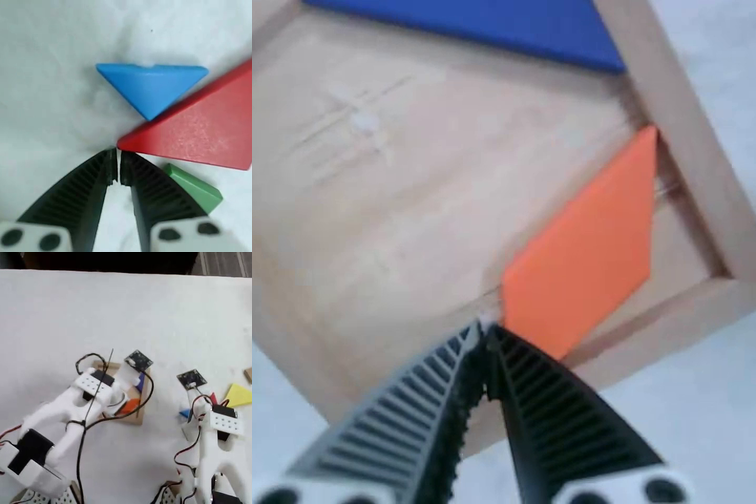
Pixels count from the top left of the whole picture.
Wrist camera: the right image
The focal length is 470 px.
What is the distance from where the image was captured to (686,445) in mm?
133

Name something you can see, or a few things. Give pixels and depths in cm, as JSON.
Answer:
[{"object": "square wooden tray", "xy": [718, 199], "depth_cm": 11.0}, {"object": "orange parallelogram", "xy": [581, 259], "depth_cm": 11.4}]

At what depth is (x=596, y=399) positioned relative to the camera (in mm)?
95

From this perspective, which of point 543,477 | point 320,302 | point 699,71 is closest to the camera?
point 543,477

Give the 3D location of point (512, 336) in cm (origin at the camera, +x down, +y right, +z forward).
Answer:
(2.0, 0.2, 11.4)

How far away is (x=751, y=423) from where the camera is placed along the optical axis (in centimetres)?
12.9

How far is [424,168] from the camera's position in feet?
0.369

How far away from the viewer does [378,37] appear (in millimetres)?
104

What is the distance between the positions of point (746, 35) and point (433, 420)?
0.102 metres

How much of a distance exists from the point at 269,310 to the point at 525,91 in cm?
8.7

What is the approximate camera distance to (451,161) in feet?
0.365

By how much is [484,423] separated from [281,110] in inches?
3.70

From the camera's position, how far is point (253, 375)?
5.27 inches

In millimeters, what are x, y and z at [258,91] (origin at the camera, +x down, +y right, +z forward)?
(-37, -56, 110)

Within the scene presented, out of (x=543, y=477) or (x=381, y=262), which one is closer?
(x=543, y=477)

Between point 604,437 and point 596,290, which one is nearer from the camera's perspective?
point 604,437

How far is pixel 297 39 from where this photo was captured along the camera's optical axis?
0.106 meters

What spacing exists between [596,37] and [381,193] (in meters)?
0.060
